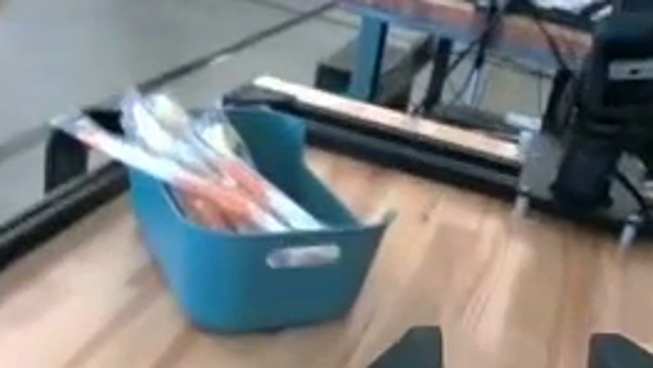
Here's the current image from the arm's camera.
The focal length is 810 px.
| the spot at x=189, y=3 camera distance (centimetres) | 510.7 |
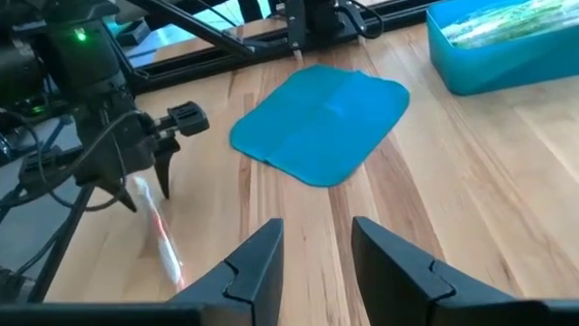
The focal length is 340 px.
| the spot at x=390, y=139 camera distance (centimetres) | 38.8 |
